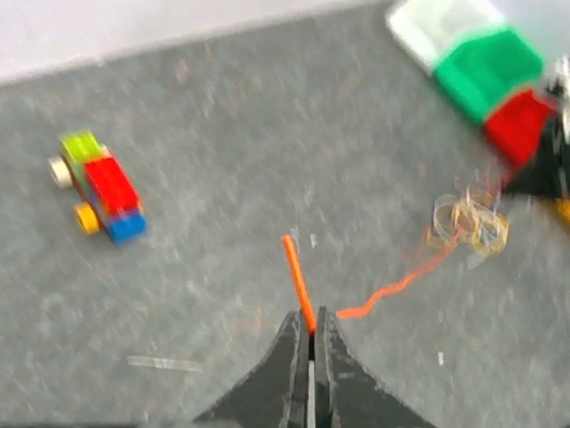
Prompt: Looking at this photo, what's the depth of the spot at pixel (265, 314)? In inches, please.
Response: 23.5 inches

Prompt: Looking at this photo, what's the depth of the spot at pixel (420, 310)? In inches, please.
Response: 26.0 inches

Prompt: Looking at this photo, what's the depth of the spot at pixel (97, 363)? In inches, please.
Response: 20.4 inches

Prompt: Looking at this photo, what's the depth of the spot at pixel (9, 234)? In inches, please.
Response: 22.4 inches

